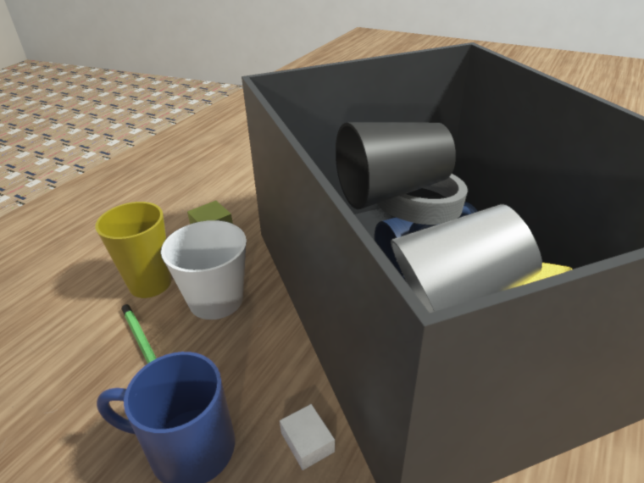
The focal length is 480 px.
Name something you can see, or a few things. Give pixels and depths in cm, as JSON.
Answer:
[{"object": "mug", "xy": [172, 405], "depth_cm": 43.4}, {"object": "cup", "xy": [204, 252], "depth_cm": 57.0}, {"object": "pencil", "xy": [138, 333], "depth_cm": 52.0}]

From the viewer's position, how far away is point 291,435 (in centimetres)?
41.0

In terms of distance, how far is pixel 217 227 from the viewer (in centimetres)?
55.7

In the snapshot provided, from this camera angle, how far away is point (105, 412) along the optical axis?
0.401 metres

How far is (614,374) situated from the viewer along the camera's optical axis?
1.169ft

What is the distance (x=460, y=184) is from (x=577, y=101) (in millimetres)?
135

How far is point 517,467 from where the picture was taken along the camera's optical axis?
0.395 m

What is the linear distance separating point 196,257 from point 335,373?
22.7cm

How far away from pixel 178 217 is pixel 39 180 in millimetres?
1979

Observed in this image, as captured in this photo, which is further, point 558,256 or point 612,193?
point 558,256

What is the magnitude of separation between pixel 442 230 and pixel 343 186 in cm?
13.4

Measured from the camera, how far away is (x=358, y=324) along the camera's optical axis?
1.119ft

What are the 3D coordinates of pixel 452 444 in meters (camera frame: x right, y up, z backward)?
(0.088, -0.136, -0.327)

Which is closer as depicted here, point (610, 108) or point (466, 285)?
point (466, 285)

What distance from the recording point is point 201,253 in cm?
56.9

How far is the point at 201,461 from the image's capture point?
38.0 cm

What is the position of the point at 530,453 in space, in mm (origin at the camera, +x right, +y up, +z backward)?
(165, -169, -387)
